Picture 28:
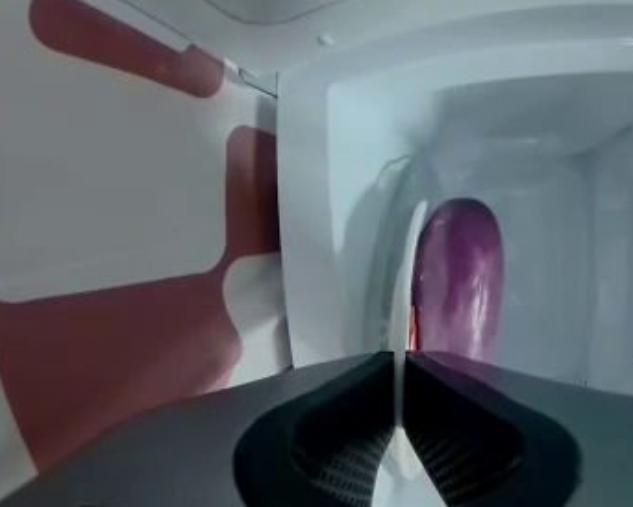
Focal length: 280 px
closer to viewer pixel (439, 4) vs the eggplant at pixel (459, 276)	pixel (439, 4)
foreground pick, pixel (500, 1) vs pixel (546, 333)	pixel (500, 1)
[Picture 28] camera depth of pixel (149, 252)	9 cm
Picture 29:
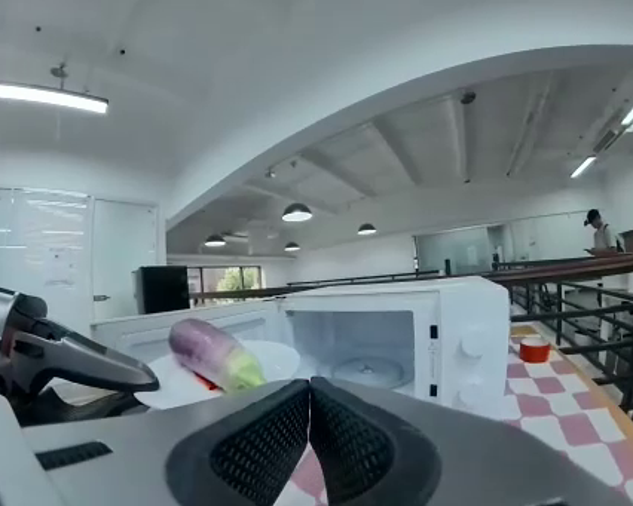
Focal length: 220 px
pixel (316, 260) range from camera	562 cm
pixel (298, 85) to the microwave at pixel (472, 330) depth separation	140 cm
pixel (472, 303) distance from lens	27 cm
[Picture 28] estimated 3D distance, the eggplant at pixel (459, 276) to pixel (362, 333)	6 cm
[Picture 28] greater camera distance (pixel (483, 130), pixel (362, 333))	pixel (483, 130)
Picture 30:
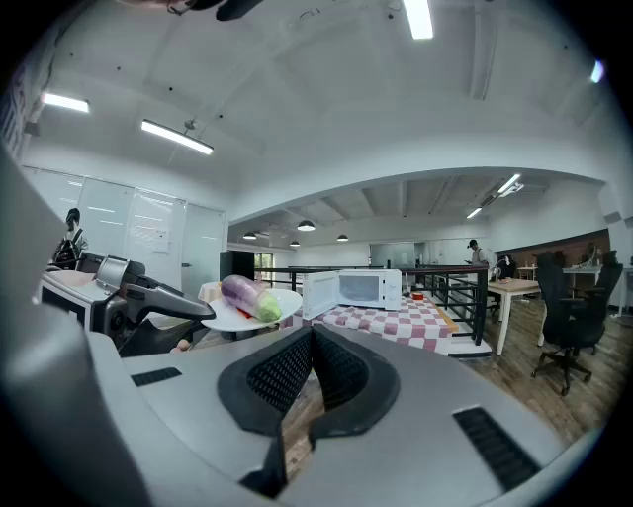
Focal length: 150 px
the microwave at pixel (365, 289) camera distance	100 cm
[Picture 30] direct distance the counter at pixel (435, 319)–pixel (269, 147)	380 cm
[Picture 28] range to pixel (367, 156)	13 cm
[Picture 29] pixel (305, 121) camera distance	158 cm
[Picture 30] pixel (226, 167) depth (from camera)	306 cm
